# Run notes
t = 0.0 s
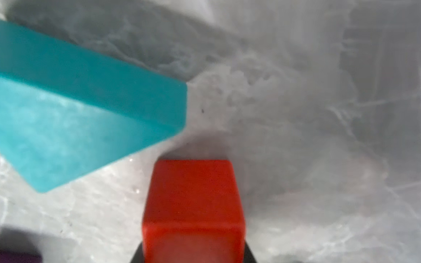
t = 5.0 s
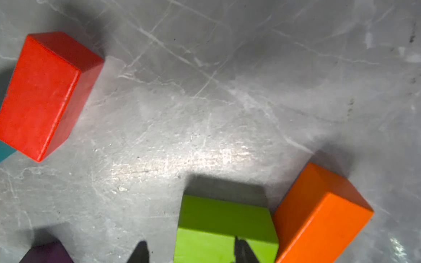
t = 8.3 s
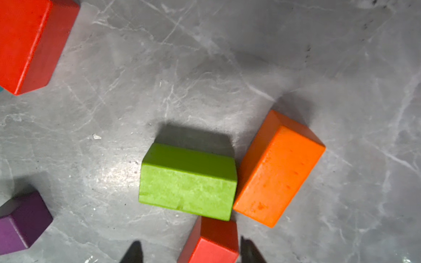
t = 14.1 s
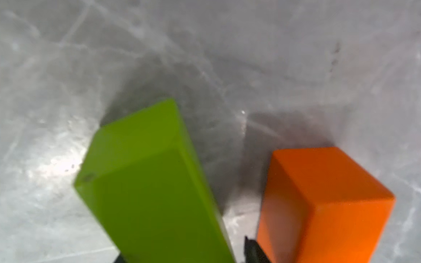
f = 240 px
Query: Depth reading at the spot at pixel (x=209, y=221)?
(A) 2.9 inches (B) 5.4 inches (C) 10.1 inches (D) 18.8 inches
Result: A
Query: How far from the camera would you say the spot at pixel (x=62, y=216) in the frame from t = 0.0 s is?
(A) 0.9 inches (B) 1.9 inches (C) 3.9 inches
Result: C
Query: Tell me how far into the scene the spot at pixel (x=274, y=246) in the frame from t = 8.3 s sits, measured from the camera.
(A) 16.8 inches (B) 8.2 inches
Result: B
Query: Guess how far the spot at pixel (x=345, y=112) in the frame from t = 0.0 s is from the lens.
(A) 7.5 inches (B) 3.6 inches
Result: B
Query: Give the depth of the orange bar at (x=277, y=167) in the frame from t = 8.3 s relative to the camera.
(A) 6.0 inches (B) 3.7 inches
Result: A
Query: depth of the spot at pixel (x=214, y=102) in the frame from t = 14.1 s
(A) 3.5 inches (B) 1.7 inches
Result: A
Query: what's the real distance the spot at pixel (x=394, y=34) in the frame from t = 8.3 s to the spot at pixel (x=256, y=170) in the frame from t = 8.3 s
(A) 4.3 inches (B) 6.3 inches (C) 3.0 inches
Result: A
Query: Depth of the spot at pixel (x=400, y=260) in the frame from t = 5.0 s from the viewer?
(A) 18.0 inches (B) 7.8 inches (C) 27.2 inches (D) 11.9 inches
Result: B
